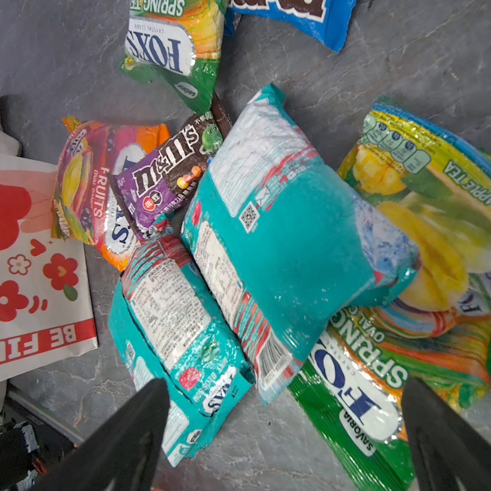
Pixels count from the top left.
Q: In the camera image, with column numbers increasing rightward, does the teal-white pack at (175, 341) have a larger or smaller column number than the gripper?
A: smaller
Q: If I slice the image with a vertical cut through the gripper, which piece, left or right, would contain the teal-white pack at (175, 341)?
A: left
